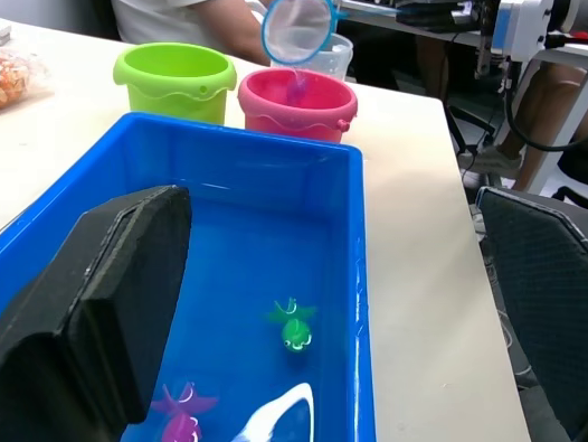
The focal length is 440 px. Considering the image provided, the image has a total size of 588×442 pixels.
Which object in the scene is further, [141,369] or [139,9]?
[139,9]

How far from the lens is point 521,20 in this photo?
30.8cm

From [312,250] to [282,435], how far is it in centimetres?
14.5

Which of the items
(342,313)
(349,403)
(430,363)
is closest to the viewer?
(349,403)

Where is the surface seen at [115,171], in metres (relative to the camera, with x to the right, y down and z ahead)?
(-0.126, -0.034, 0.308)

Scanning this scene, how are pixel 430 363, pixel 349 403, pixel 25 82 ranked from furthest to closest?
pixel 25 82
pixel 430 363
pixel 349 403

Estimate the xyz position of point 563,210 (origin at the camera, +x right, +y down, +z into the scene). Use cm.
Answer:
(4.6, -0.2, 7.2)

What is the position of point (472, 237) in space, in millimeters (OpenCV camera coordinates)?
(160, 15, 389)

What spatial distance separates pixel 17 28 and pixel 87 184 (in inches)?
23.84

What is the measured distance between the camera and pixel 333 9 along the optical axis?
1.210 feet

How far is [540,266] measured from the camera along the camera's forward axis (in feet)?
0.241

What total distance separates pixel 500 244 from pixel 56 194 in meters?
0.231

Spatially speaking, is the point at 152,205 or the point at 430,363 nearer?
the point at 152,205

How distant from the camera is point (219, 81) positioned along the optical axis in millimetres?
393

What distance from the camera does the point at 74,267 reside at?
60mm

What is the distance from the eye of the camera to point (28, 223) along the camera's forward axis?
21.8 cm

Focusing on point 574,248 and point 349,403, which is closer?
point 574,248

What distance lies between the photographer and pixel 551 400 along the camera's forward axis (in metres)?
0.071

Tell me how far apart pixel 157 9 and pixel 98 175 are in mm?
717

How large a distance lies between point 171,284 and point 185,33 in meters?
0.929

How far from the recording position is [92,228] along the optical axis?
0.068m

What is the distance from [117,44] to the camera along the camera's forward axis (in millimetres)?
685

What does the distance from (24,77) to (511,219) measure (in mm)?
552
